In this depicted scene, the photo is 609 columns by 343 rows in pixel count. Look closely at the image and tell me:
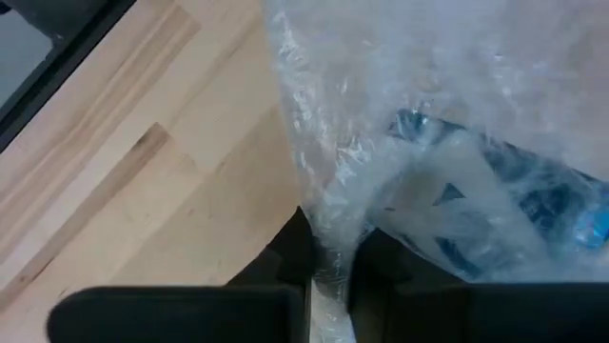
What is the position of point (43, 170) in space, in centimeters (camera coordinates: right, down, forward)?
(-16.1, -0.1, 19.1)

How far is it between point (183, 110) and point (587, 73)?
0.213 meters

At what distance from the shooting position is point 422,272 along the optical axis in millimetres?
63

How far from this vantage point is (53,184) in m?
0.190

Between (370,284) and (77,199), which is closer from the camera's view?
(370,284)

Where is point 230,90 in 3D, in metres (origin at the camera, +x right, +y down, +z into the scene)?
(-0.041, -0.047, 0.177)

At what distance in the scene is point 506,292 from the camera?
3.6 centimetres

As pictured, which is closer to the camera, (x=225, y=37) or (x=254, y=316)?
(x=254, y=316)

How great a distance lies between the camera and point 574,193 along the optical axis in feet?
0.459

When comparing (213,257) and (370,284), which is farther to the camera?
(213,257)

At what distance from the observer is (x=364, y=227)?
8.7 cm

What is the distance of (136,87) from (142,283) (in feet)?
0.386

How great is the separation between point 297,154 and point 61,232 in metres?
0.157

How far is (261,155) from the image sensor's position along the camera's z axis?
0.176 metres

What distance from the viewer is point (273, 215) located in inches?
6.91

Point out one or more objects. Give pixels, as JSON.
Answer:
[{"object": "covered mug", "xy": [476, 200]}]

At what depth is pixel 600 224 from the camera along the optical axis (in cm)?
13.5

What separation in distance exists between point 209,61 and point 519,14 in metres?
0.166
